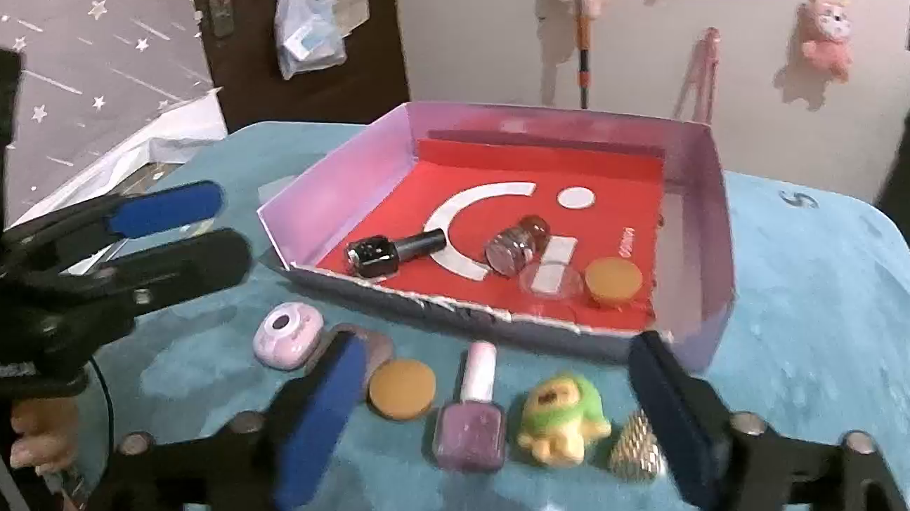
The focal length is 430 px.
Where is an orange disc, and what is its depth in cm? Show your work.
Pixel: (614, 281)
Opposite edges: (584, 285), (643, 279)
Size in pixels = √((643 − 584)² + (285 − 279)²) = 59 px
True size ≈ 3.9 cm
Depth = focal length × true size / size in pixels = 430 × 3.9 / 59 = 28.4 cm
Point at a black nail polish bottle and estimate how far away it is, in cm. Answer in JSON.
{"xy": [389, 253], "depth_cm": 30.7}
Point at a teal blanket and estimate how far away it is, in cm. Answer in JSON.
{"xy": [811, 334], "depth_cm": 22.9}
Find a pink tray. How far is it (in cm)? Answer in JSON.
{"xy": [347, 173], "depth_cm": 37.4}
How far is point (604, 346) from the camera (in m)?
0.227
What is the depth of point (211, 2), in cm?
72.9
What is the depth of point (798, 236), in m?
0.314
